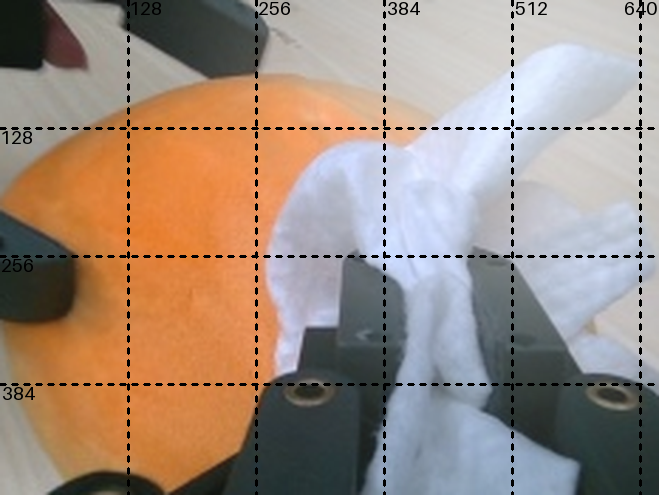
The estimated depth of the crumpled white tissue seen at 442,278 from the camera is 0.092m.
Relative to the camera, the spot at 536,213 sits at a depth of 0.132m.
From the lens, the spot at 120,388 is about 0.105m away.
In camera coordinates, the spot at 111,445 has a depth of 0.105m.
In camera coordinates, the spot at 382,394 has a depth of 0.077m.
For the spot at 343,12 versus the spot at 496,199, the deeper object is the spot at 343,12.
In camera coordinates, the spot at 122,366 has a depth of 0.106m.
